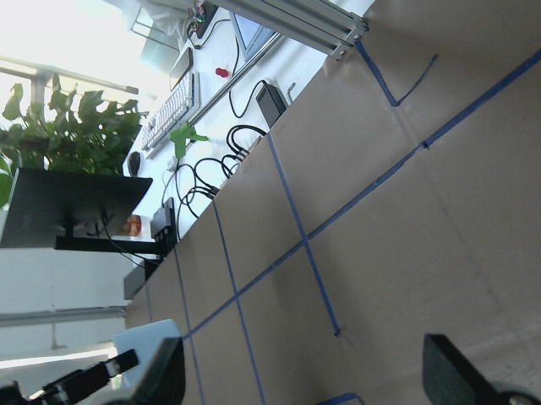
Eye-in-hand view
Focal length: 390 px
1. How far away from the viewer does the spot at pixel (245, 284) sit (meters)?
approx. 0.792 meters
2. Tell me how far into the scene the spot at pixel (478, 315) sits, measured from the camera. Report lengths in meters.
approx. 0.428 meters
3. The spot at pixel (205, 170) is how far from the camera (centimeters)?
approx. 113.1 centimeters
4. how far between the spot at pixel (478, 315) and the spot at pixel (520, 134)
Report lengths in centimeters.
approx. 19.9 centimeters
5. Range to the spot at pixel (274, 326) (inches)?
approx. 27.8 inches
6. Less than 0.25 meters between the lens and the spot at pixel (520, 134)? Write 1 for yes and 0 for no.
0
